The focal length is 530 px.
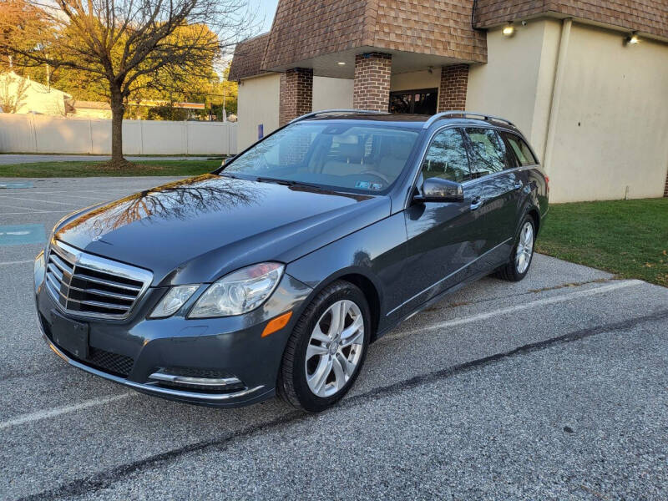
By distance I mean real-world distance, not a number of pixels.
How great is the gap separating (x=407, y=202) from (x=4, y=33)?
1867 cm

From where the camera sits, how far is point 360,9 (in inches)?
425

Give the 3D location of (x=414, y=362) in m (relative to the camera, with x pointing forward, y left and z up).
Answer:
(3.76, -0.58, -0.80)

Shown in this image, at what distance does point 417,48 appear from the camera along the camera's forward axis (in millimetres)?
10922

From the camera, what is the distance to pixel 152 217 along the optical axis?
3145 mm

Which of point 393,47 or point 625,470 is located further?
point 393,47

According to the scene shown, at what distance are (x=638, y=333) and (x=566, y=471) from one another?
2430 millimetres

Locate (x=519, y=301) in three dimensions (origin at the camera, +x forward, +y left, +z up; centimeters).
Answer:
(525, -185, -50)

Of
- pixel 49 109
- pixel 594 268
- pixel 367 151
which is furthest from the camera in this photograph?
pixel 49 109

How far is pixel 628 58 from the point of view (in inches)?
472

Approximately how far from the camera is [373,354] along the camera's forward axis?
3881 millimetres

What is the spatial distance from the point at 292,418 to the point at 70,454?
1.13m

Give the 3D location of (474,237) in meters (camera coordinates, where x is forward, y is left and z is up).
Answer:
(4.43, -1.18, 0.11)

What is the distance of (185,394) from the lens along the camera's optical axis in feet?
8.27

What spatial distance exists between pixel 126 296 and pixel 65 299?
447 mm

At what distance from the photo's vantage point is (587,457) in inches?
108

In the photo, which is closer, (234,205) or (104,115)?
(234,205)

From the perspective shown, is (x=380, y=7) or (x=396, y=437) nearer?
(x=396, y=437)

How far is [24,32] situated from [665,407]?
19809 mm

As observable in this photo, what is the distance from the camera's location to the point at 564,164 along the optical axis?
38.1 ft

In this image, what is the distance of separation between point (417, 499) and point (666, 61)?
46.4 feet

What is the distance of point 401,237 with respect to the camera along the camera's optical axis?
11.3ft

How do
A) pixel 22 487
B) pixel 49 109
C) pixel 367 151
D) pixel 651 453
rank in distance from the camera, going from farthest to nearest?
pixel 49 109, pixel 367 151, pixel 651 453, pixel 22 487
